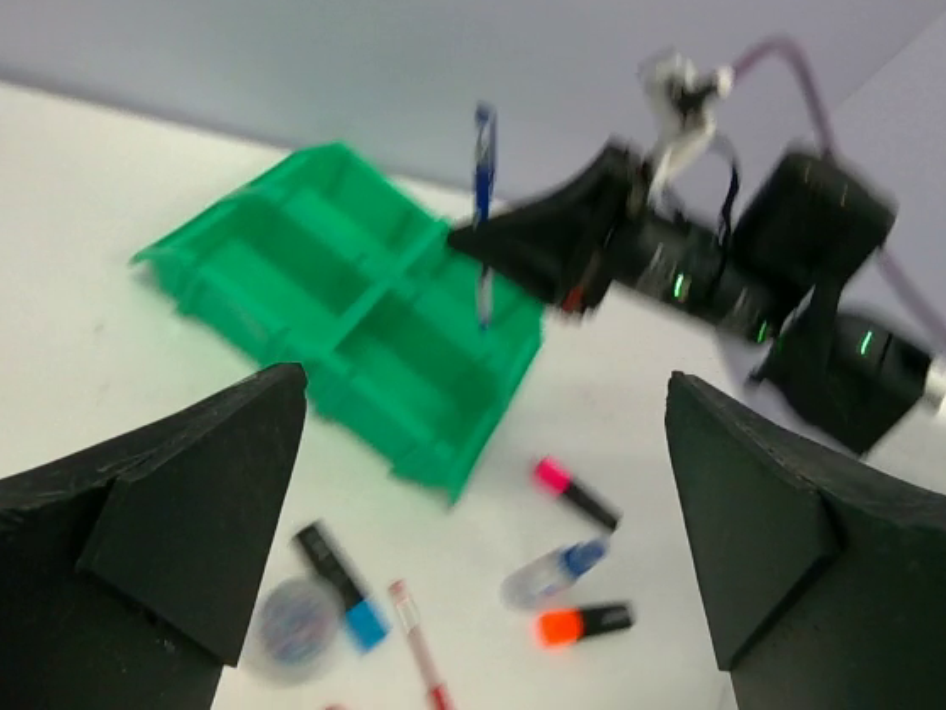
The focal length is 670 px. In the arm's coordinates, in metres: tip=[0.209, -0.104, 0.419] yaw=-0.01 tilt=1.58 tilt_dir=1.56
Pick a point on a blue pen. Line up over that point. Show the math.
Blue pen: at (484, 210)
Where the gripper would land: (176, 690)
Offset right in the picture ≈ 0.069 m
Offset up in the picture ≈ 0.234 m
Picture right, in the arm's axes = (cos(yaw), sin(yaw)) = (cos(-0.01), sin(-0.01)) = (1.000, -0.010)
Picture up, in the arm's axes = (-sin(yaw), cos(yaw)) = (0.010, 1.000)
Move = offset right × picture right + offset up × picture up = 0.069 × (1.000, -0.010) + 0.234 × (0.010, 1.000) = (0.071, 0.233) m
Target = tip + move = (0.209, -0.104) + (0.071, 0.233) = (0.280, 0.129) m
Length of the move = √(0.071² + 0.233²) = 0.244 m
Lined up before moving (within 0.02 m)? 0.244 ≥ 0.02, so no
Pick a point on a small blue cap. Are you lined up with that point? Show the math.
Small blue cap: at (367, 626)
Where the gripper would land: (176, 690)
Offset right in the picture ≈ 0.120 m
Offset up in the picture ≈ 0.054 m
Picture right, in the arm's axes = (cos(yaw), sin(yaw)) = (cos(-0.01), sin(-0.01)) = (1.000, -0.010)
Picture up, in the arm's axes = (-sin(yaw), cos(yaw)) = (0.010, 1.000)
Move = offset right × picture right + offset up × picture up = 0.120 × (1.000, -0.010) + 0.054 × (0.010, 1.000) = (0.121, 0.053) m
Target = tip + move = (0.209, -0.104) + (0.121, 0.053) = (0.330, -0.051) m
Length of the move = √(0.121² + 0.053²) = 0.132 m
Lined up (within 0.02 m)? 0.132 ≥ 0.02, so no
